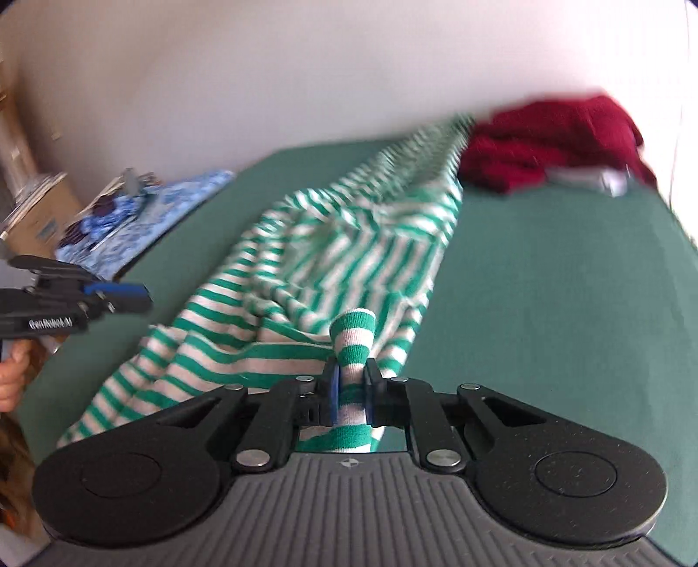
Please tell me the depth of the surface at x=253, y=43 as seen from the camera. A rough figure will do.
Approx. 54 centimeters.
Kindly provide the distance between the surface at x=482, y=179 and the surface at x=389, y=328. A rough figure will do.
Approx. 25 centimeters.
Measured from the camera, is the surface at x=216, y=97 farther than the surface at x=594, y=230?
Yep.
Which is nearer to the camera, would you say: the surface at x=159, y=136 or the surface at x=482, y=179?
The surface at x=482, y=179.
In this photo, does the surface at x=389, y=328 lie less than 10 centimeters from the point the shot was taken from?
Nope.
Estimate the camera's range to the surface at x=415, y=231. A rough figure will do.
Approx. 27 centimeters.
